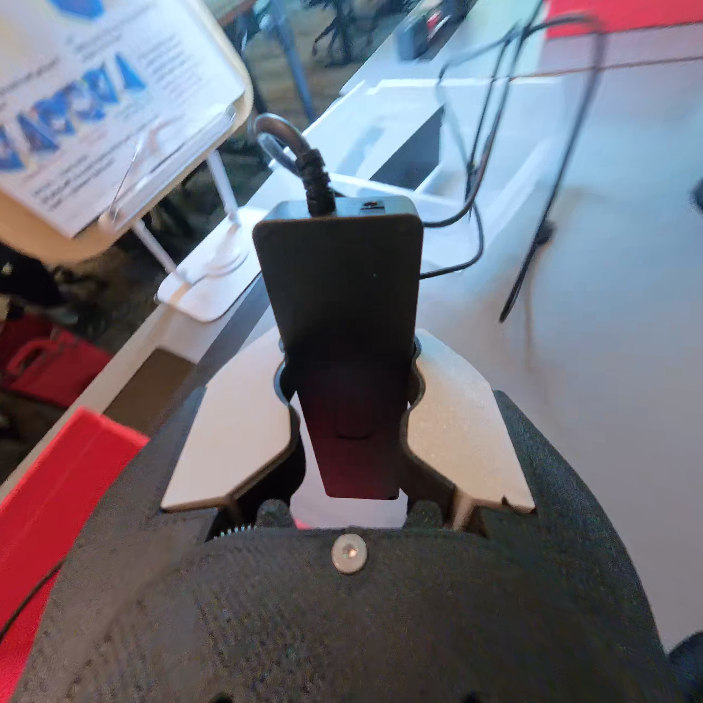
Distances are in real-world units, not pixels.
Q1. Tell me the distance between point <516, 588> and point <643, 526>.
A1. 25.6 cm

Q2. Depth estimate for the hub seen at <338, 327>, please.
A2. 9.7 cm

Q3. Compute the norm of the vector from the hub seen at <338, 327> to the white desk seen at <616, 342>.
A3. 30.4 cm

Q4. Would you say the white desk seen at <616, 342> sits under 50 cm away from the camera? (yes/no)
A4. yes

Q5. At what distance from the camera does point <53, 115> appear?
A5. 27.3 cm

